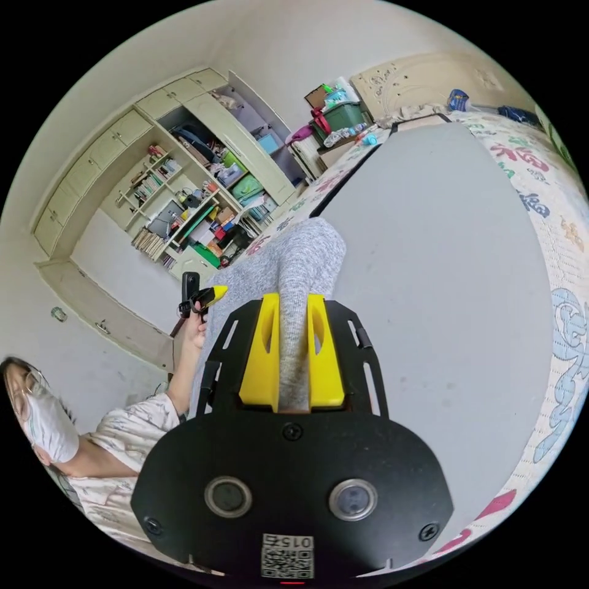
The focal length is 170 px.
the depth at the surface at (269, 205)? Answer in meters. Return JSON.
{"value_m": 2.8}
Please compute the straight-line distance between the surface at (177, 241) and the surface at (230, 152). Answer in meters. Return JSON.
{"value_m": 1.7}
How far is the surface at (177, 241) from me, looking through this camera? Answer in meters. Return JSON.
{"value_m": 2.2}
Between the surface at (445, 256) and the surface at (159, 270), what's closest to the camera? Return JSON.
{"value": "surface at (445, 256)"}
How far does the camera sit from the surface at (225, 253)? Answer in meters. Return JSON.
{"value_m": 2.9}
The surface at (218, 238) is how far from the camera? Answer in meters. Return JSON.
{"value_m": 2.8}
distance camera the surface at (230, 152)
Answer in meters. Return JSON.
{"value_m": 2.1}
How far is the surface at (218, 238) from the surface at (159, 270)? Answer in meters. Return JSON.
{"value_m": 1.3}
